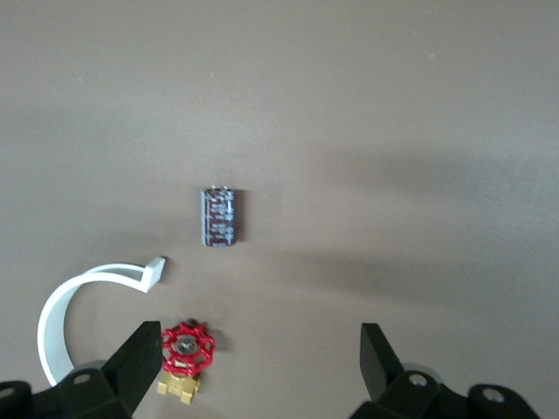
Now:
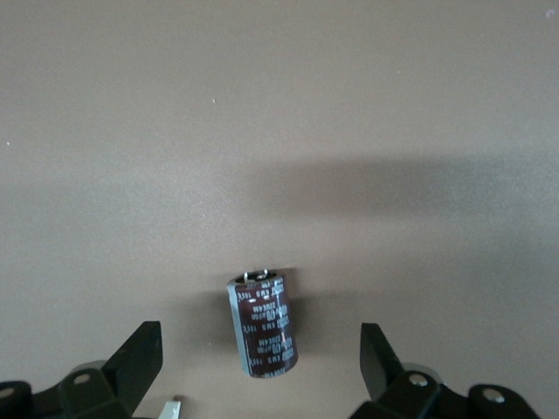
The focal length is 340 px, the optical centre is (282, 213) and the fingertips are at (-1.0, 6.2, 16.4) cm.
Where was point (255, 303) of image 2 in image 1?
[213, 201]
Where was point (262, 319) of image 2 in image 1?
[216, 212]
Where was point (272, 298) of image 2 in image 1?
[224, 202]
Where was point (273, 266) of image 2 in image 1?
[232, 186]
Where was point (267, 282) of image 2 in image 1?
[223, 192]
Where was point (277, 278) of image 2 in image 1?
[231, 191]
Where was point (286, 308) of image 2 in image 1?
[233, 210]
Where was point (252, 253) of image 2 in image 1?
[222, 176]
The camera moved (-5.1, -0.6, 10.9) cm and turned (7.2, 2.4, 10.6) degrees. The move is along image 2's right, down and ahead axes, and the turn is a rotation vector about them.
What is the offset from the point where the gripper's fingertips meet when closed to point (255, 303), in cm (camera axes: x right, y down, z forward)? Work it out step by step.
Same point in image 1: (213, 201)
Lens distortion: small
Corrected for the turn = (213, 201) rotated by (-7.2, -2.4, -10.6) degrees = (201, 258)
Parallax in x = 201 - 255 = -54 px
Pixels from centre = 201 - 282 = -81 px
Depth = (focal length * move right - pixels from centre * move ahead) / parallax = (340 * (-5.1) - (-81) * 10.9) / (-54) = (-1734 - (-882.9)) / (-54) = -851.1 / (-54) = 15.8 cm
Right of the camera = (x - centre x) * depth / focal length = (255 - 282) * 15.8 / 340 = -1.3 cm
Down from the camera = (y - centre y) * depth / focal length = (303 - 213) * 15.8 / 340 = 4.2 cm
Offset = (right, down, depth) - fingertips = (-1.3, 4.2, 15.8) - (-1.0, 6.2, 16.4) = (-0.3, -2.0, -0.6) cm
If I closed now, would that point be between the fingertips? no
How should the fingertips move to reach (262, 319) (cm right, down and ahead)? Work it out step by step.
Same point in image 1: (216, 212)
Lens distortion: small
Corrected for the turn = (216, 212) rotated by (-7.2, -2.4, -10.6) degrees = (205, 269)
Parallax in x = 205 - 262 = -57 px
Pixels from centre = 205 - 282 = -77 px
Depth = (focal length * move right - pixels from centre * move ahead) / parallax = (340 * (-5.1) - (-77) * 10.9) / (-57) = (-1734 - (-839.3)) / (-57) = -894.7 / (-57) = 15.7 cm
Right of the camera = (x - centre x) * depth / focal length = (262 - 282) * 15.7 / 340 = -0.9 cm
Down from the camera = (y - centre y) * depth / focal length = (319 - 213) * 15.7 / 340 = 4.9 cm
Offset = (right, down, depth) - fingertips = (-0.9, 4.9, 15.7) - (-1.0, 6.2, 16.4) = (0.1, -1.3, -0.7) cm
If I closed now, would that point be between the fingertips? maybe
